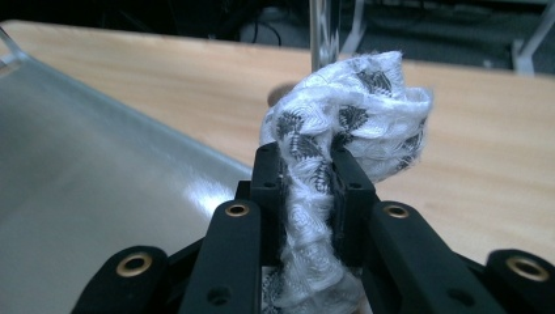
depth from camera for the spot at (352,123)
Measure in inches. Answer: Roughly 4.0 in from the viewpoint.
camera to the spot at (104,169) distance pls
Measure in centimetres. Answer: About 25.1 cm from the camera.
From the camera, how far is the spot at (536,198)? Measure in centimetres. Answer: It's roughly 19.7 cm from the lens.
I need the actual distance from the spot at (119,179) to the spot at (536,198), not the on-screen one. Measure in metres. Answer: About 0.318 m apart.
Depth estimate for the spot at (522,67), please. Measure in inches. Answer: The depth is 47.0 in.
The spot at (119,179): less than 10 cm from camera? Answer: no
